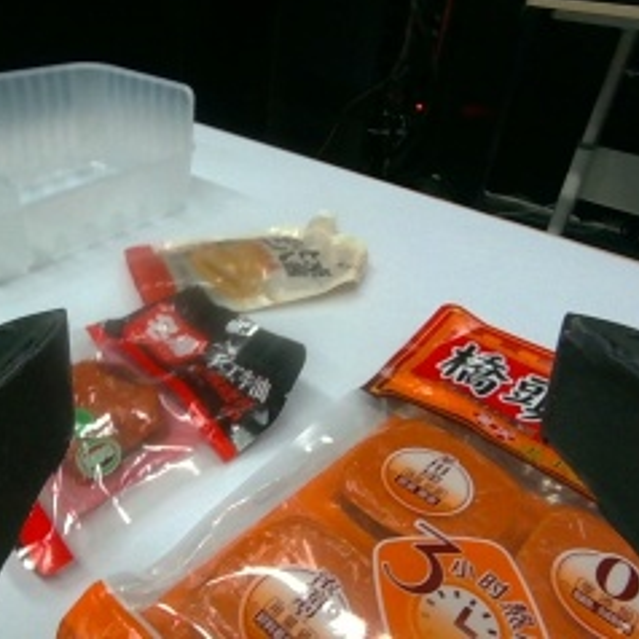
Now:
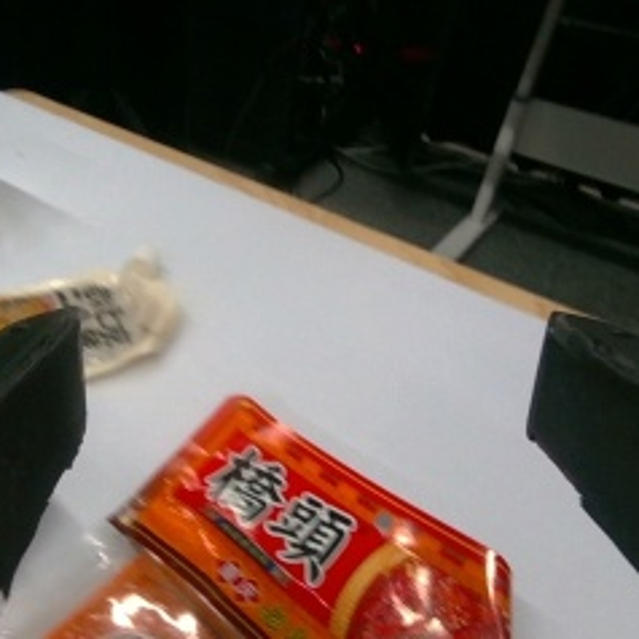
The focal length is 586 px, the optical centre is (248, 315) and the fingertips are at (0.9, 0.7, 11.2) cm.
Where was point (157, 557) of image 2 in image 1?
[421, 409]
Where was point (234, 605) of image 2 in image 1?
[500, 441]
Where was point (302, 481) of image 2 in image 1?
[523, 366]
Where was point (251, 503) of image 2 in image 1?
[481, 381]
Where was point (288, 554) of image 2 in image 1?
[525, 415]
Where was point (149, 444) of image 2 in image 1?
[367, 347]
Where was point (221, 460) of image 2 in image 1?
[446, 351]
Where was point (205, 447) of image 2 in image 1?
[430, 341]
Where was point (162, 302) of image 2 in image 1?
[353, 247]
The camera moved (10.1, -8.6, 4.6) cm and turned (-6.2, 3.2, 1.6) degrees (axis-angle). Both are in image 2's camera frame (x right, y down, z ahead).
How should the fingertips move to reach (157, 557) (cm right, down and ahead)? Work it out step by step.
In image 1: (421, 409)
Lens distortion: small
With the camera's turn undone = (421, 409) rotated by (6.2, -3.2, -1.6) degrees = (386, 340)
Shift in x = 386 - 157 = 229 px
Pixels from centre = 386 - 248 = 138 px
Depth = (focal length * move right - pixels from centre * move ahead) / shift = (586 * 10.1 - 138 * 4.6) / 229 = (5918.6 - 634.8) / 229 = 5283.8 / 229 = 23.1 cm
Right of the camera = (x - centre x) * depth / focal length = (157 - 248) * 23.1 / 586 = -3.6 cm
Down from the camera = (y - centre y) * depth / focal length = (557 - 315) * 23.1 / 586 = 9.5 cm
Offset = (right, down, depth) - fingertips = (-3.6, 9.5, 23.1) - (0.9, 0.7, 11.2) = (-4.5, 8.8, 11.9) cm
Between the fingers? no
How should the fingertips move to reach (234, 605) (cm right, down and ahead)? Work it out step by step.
In image 1: (500, 441)
Lens distortion: small
With the camera's turn undone = (500, 441) rotated by (6.2, -3.2, -1.6) degrees = (461, 368)
Shift in y = 368 - 605 = -237 px
Pixels from centre = 368 - 315 = 53 px
Depth = (focal length * move down - pixels from centre * move ahead) / shift = (586 * (-8.6) - 53 * 4.6) / (-237) = (-5039.6 - 243.8) / (-237) = -5283.4 / (-237) = 22.3 cm
Right of the camera = (x - centre x) * depth / focal length = (234 - 248) * 22.3 / 586 = -0.5 cm
Down from the camera = (y - centre y) * depth / focal length = (605 - 315) * 22.3 / 586 = 11.0 cm
Offset = (right, down, depth) - fingertips = (-0.5, 11.0, 22.3) - (0.9, 0.7, 11.2) = (-1.4, 10.3, 11.1) cm
Between the fingers? no
